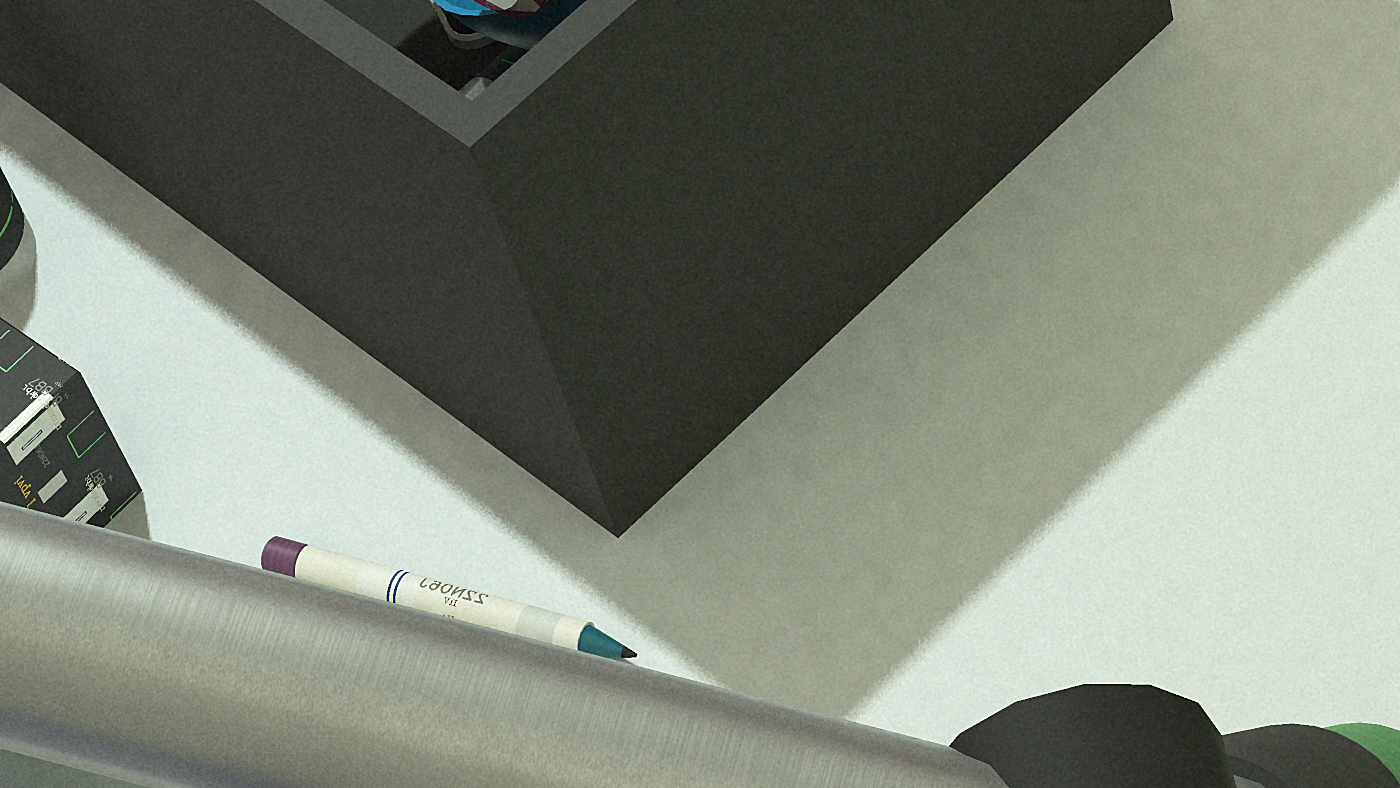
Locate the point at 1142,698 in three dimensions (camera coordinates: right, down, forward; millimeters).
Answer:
(105, 73, 1026)

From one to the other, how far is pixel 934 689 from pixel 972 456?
0.098 metres

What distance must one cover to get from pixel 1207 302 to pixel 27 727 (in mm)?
637

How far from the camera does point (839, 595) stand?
4.942ft

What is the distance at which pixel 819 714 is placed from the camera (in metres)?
1.035

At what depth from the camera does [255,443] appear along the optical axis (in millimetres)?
1601

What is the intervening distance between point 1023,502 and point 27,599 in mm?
566

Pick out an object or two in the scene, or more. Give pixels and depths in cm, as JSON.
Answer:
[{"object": "marker", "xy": [436, 597], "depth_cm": 152.4}]

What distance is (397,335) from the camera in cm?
157.1

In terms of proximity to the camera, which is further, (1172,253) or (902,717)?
(1172,253)

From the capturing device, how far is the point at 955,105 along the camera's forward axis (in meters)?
1.556

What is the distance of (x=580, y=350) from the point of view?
146.7cm

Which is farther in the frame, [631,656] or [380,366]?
[380,366]

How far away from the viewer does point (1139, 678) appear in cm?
146.1

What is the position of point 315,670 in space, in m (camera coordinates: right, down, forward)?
(-0.091, 0.065, 1.014)

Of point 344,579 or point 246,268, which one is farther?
point 246,268

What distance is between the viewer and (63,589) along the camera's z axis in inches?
40.16

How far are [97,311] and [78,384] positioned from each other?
11.8 centimetres
